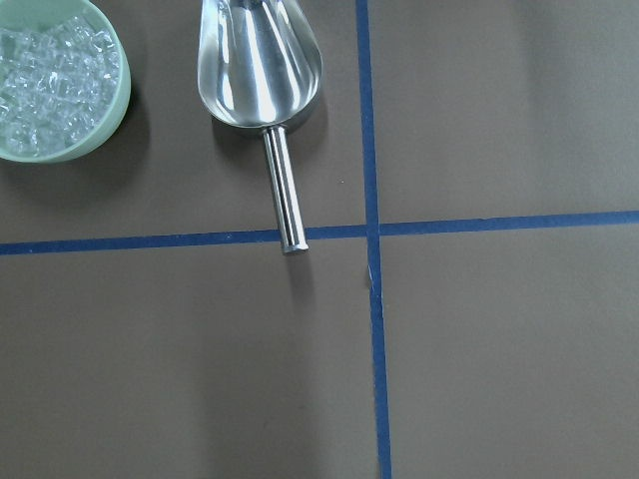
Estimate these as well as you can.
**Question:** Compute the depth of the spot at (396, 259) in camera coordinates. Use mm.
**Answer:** ~371 millimeters

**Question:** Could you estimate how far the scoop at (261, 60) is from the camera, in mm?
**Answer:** ~361 millimeters

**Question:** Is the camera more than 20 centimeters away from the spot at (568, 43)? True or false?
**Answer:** true

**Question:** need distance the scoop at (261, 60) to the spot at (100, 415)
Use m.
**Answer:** ~0.31 meters

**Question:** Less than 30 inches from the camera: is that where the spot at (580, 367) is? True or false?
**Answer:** true

